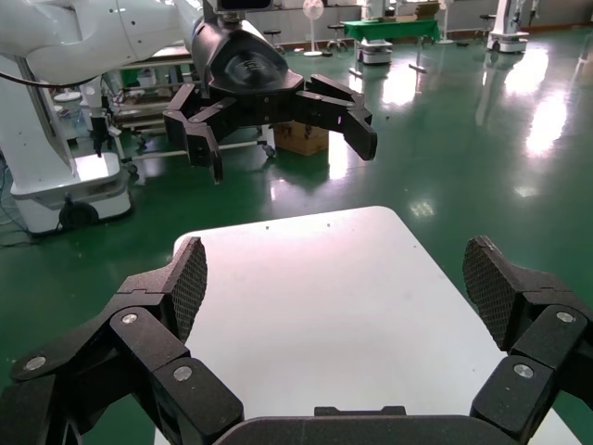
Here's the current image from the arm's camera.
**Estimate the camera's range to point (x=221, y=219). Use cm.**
It's 259.6 centimetres away.

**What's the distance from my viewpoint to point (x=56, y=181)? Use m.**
About 2.365 metres from the camera.

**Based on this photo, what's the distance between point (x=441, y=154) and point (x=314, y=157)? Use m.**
approx 1.045 metres

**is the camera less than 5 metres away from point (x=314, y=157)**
Yes.

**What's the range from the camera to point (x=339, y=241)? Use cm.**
97.4 centimetres from the camera.

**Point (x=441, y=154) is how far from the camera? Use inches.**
Its depth is about 129.9 inches.

